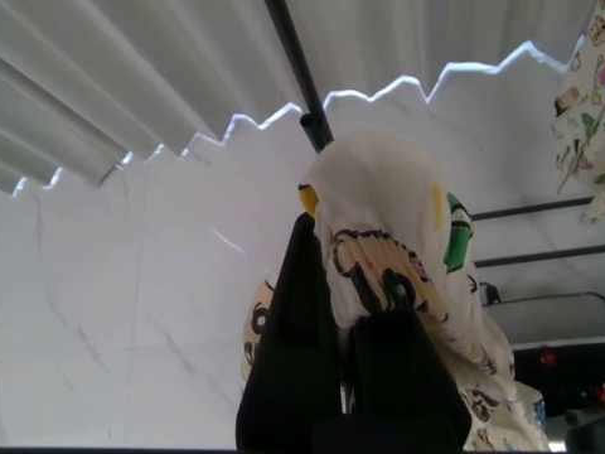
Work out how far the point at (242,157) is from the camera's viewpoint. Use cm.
About 144.5 cm from the camera.

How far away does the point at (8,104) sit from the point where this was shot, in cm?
120.0 cm or so.

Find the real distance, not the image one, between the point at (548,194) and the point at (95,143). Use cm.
146.8 cm

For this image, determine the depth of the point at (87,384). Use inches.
I'd estimate 50.8 in.

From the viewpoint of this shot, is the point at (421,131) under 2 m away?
yes

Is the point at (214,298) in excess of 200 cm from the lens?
no

